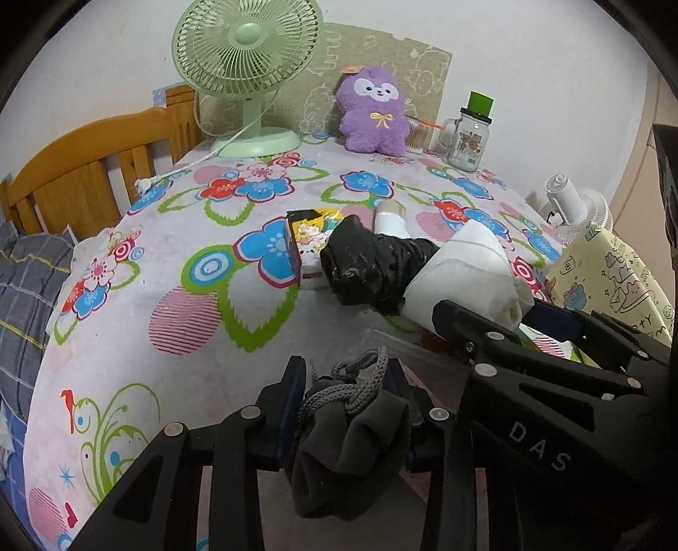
800 mm — is the point at (292, 125) closer than that to the camera? Return a boolean.
=> True
closer to camera: the point at (298, 347) or the point at (159, 186)?
=> The point at (298, 347).
How far back from the point at (563, 268) is the point at (389, 191) along the optical axis?
=> 126 mm.
Please give distance of the point at (314, 339) from the point at (389, 191).
=> 247 mm.
What depth does the camera see the point at (314, 339) at?
=> 161 mm.
